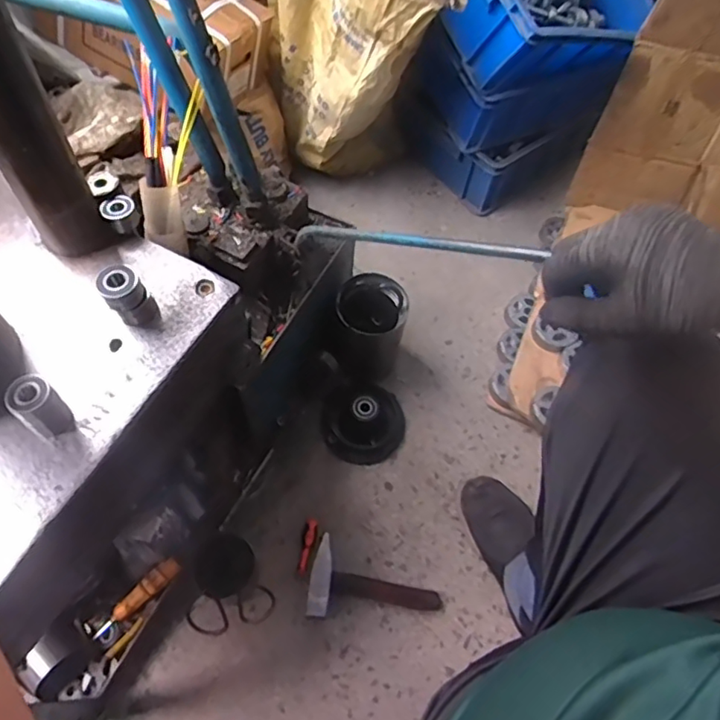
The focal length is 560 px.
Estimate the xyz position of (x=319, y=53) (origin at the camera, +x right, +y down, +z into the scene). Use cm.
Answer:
(-7.5, -57.0, 102.9)

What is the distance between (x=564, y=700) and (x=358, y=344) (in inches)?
28.05

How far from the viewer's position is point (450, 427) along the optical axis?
102.3 cm

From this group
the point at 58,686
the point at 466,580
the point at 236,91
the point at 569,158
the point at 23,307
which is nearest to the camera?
the point at 23,307

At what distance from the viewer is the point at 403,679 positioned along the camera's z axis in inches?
32.31

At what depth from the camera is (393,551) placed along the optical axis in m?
0.91

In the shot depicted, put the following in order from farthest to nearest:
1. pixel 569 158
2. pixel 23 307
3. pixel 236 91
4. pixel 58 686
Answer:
pixel 569 158
pixel 236 91
pixel 58 686
pixel 23 307

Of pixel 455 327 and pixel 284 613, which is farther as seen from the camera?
pixel 455 327

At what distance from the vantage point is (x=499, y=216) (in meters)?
1.28

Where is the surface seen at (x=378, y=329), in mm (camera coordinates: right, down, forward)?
(31, -53, 967)

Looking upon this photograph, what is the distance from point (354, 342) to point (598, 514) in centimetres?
56.1

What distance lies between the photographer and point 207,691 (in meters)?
0.80

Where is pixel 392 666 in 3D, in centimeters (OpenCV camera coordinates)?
(4.6, 43.9, 82.7)

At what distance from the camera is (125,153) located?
0.76 m

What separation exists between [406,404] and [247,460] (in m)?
0.30

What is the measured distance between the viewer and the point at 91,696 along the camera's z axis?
751 millimetres

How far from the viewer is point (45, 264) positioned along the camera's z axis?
57.9 centimetres

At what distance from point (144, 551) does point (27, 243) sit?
443 millimetres

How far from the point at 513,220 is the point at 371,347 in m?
0.51

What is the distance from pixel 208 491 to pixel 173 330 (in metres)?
0.41

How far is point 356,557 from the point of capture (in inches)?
35.26

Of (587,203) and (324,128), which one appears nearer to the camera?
(324,128)

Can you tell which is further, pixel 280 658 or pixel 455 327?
pixel 455 327
